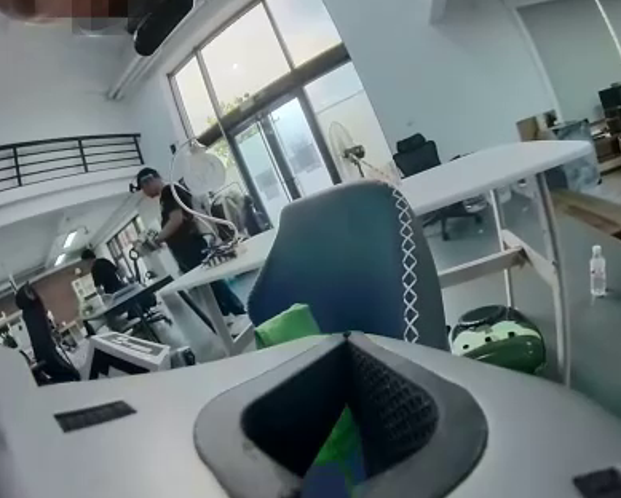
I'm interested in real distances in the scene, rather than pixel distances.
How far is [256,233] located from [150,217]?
304.2cm

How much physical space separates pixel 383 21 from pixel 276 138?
2424mm

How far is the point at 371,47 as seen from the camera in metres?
2.541

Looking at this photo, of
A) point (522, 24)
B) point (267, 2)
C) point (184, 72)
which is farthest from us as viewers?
point (184, 72)

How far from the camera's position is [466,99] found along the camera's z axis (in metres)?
2.339

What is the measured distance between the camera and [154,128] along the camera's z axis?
429.4 centimetres

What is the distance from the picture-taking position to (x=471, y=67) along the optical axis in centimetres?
214.7

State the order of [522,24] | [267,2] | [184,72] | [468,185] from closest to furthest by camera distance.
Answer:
[468,185] < [522,24] < [267,2] < [184,72]

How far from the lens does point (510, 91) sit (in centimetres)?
206.4

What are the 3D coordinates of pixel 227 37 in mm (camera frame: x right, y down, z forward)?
(-1672, -3777, 3417)

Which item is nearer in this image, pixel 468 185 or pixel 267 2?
pixel 468 185

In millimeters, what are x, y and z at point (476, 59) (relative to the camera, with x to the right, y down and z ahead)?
(2073, -2395, 2076)

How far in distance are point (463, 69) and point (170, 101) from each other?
16.994ft

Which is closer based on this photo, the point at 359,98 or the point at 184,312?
the point at 359,98

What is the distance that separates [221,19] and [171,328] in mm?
5132

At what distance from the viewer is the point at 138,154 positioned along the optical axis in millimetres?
4532

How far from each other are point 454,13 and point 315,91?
7.623 feet

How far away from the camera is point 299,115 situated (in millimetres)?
3506

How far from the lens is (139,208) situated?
5405 mm

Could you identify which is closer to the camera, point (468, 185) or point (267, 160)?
point (468, 185)

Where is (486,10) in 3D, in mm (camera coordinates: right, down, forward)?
(2201, -3076, 1722)

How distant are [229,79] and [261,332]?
486.3cm

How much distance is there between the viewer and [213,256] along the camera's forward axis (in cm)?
76.0
